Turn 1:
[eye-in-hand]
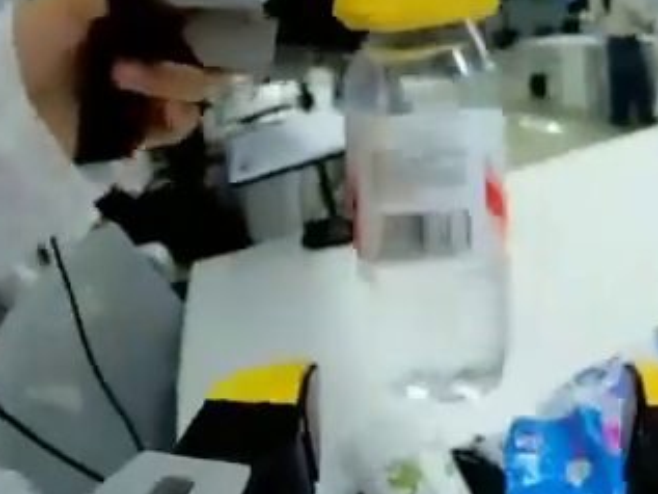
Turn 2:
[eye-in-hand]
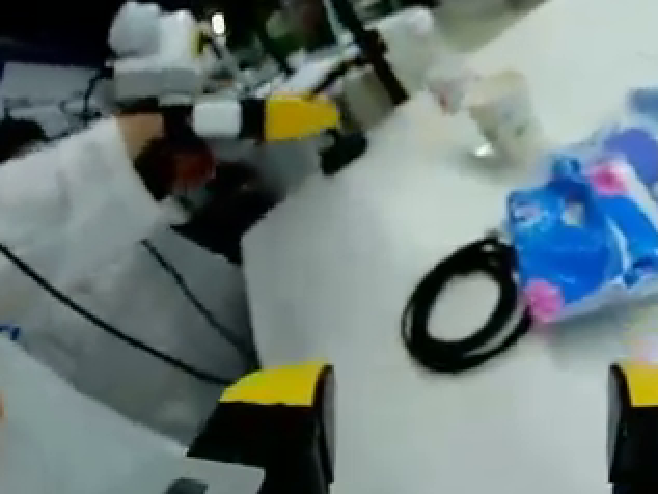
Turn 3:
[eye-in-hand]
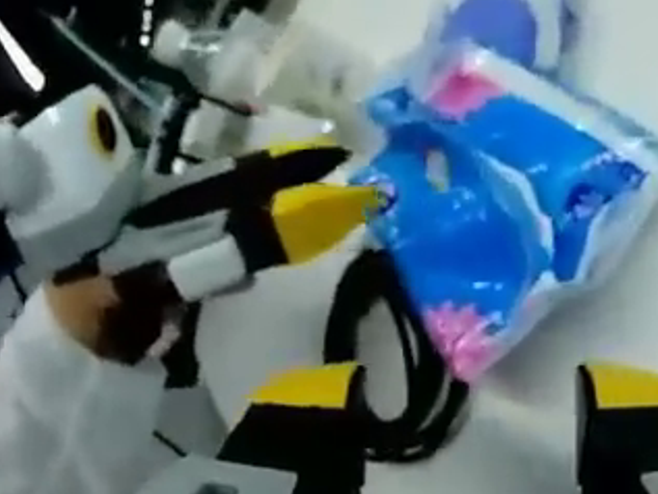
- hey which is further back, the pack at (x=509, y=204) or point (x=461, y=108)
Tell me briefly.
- Looks like point (x=461, y=108).
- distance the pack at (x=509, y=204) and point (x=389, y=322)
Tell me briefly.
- About 12.3 cm apart.
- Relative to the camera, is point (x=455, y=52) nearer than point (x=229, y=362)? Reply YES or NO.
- YES.
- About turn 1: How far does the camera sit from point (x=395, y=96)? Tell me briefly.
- Close to 12.2 cm.
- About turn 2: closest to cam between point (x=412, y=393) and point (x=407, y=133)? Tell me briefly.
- The nearer one is point (x=412, y=393).
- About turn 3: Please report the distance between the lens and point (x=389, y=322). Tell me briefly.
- Point (x=389, y=322) sits about 24.0 cm away.
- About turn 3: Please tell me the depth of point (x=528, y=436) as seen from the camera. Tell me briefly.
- Depth: 14.7 cm.
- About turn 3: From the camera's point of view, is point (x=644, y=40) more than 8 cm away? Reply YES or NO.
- YES.
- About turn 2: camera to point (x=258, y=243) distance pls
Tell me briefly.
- Approximately 74.6 cm.
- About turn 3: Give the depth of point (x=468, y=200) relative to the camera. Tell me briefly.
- Maybe 15.7 cm.
